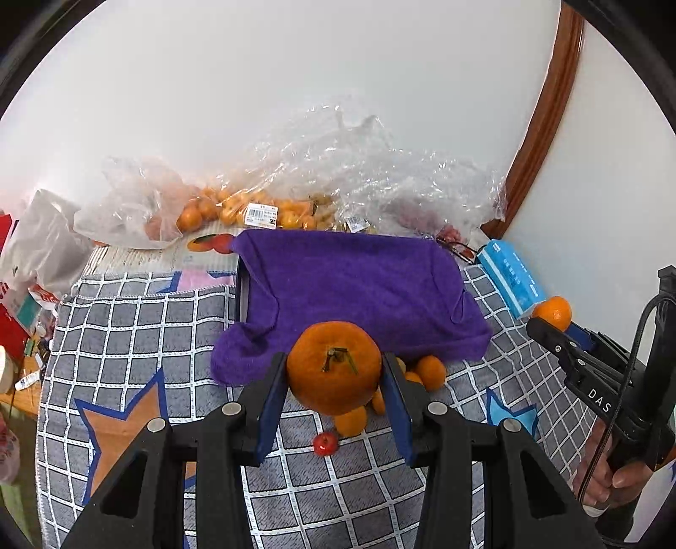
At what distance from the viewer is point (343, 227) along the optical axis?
1.367 feet

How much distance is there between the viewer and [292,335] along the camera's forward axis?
0.291 meters

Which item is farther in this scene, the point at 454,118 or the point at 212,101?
the point at 454,118

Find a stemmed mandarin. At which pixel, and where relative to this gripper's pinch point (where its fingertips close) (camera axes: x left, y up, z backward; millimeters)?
(334, 366), offset (-1, 7, 36)

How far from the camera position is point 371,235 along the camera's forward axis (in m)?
0.402

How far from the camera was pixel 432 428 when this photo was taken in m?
0.066

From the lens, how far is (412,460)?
60 millimetres

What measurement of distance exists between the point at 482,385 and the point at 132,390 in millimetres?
424

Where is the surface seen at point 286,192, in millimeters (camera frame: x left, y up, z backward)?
(77, 165, -398)

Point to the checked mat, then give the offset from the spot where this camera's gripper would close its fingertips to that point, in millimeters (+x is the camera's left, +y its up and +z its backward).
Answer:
(140,321), offset (239, 0, -124)

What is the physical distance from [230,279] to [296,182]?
0.633 feet

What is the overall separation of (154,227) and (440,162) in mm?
399

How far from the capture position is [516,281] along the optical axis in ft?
1.273

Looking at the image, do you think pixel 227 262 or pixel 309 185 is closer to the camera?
pixel 227 262

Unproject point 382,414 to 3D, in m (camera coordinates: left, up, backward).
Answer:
(-0.051, -0.127, -0.248)

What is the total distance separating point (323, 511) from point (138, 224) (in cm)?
36.7

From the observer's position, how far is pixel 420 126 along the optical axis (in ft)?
1.399

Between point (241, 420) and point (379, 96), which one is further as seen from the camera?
point (379, 96)

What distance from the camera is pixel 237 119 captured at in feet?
1.143
